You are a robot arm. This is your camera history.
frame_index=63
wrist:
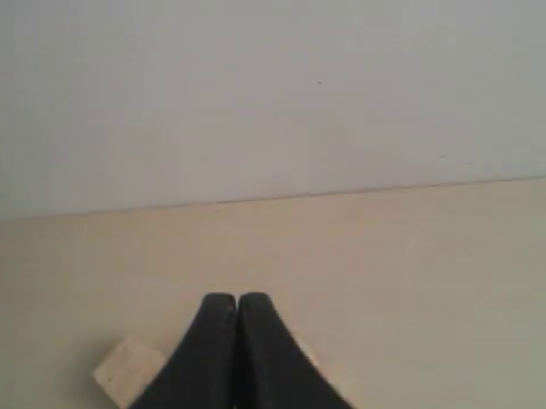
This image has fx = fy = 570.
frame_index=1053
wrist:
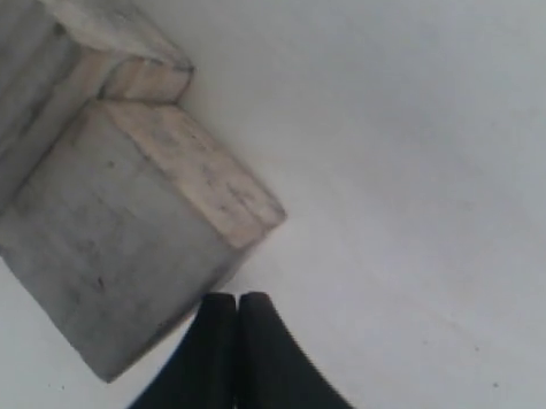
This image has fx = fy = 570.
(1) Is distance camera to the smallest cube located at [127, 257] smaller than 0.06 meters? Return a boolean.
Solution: False
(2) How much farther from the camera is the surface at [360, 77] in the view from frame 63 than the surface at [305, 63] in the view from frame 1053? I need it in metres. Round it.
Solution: 0.41 meters.
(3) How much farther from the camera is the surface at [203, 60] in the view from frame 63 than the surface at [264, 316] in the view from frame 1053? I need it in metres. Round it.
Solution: 0.45 meters.
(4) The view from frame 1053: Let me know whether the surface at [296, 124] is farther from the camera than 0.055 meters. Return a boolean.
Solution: True
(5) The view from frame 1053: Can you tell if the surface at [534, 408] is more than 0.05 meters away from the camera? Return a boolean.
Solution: True
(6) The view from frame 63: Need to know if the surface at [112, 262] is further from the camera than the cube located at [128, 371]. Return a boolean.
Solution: True
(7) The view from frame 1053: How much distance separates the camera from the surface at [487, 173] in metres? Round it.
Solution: About 0.12 meters.
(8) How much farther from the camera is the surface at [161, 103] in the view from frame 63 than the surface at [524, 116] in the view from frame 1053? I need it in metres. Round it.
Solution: 0.49 meters.
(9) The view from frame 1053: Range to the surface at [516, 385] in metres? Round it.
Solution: About 0.13 meters.
